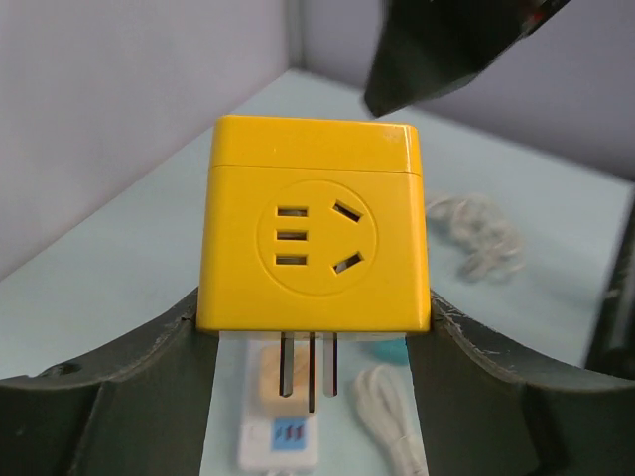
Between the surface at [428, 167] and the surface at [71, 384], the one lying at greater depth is the surface at [428, 167].
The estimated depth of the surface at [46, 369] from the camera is 51.1 centimetres.
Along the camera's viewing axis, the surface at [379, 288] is 10.7 centimetres out.
